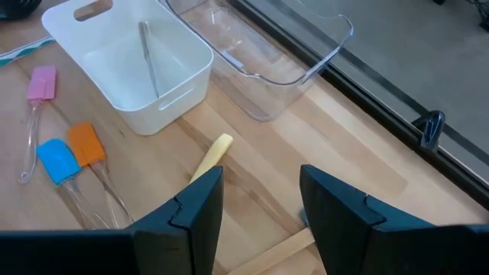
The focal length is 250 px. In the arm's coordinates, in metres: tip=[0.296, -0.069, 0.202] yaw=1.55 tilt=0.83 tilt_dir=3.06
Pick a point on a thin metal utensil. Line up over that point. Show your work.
Thin metal utensil: pixel (143, 24)
Going straight down, the gripper lands at: (240, 232)
Offset right in the image ~ -0.164 m
Offset up in the image ~ 0.314 m
Image right, in the arm's axes = (cos(yaw), sin(yaw)) = (cos(1.55), sin(1.55)) = (0.021, 1.000)
Image up, in the arm's axes = (-sin(yaw), cos(yaw)) = (-1.000, 0.021)
Move = offset right * image right + offset up * image up = -0.164 * (0.021, 1.000) + 0.314 * (-1.000, 0.021) = (-0.317, -0.157) m
Target = tip + move = (0.296, -0.069) + (-0.317, -0.157) = (-0.021, -0.226) m
Length of the move = sqrt((-0.317)**2 + (-0.157)**2) = 0.354 m
Lined up before the move (within 0.02 m)? 0.354 >= 0.02, so no
